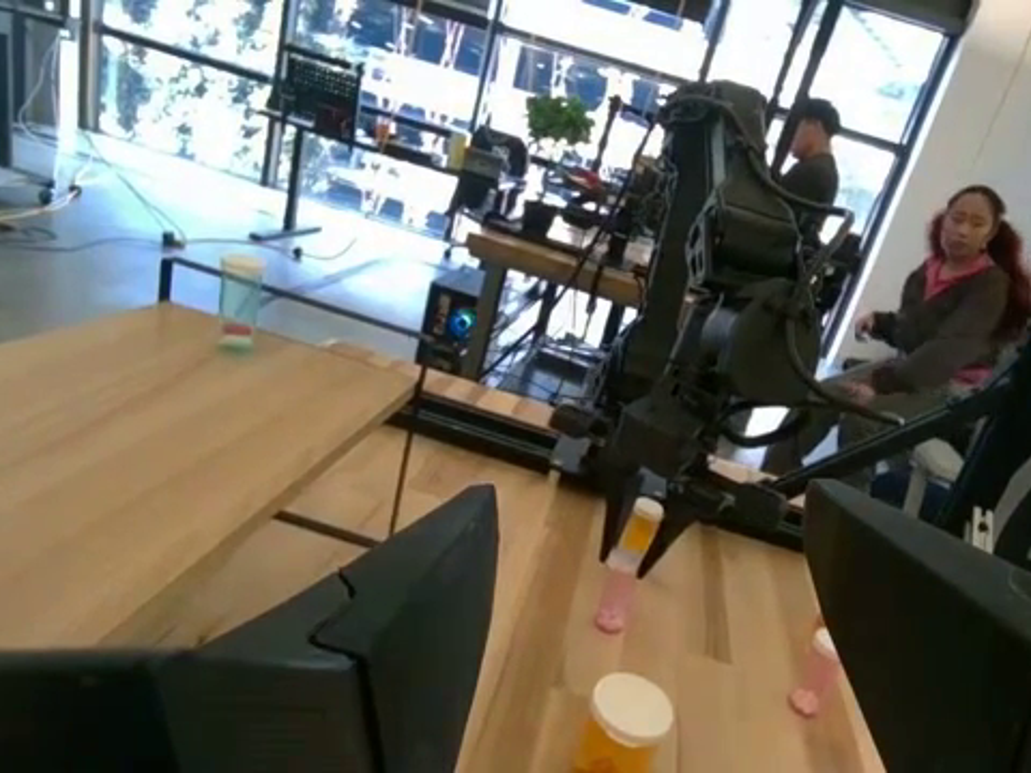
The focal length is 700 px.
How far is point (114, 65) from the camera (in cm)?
399.4
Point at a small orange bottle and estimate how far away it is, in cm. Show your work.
Position in the image: (630, 722)
Edges: (589, 719), (662, 738)
Size in the image = sqrt((662 - 589)^2 + (738 - 719)^2) = 75 px
Physical size ≈ 4.0 cm
Depth = focal length * physical size / size in the image = 700 * 4.0 / 75 = 37.3 cm
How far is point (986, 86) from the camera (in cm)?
390.8
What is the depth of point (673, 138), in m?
0.673
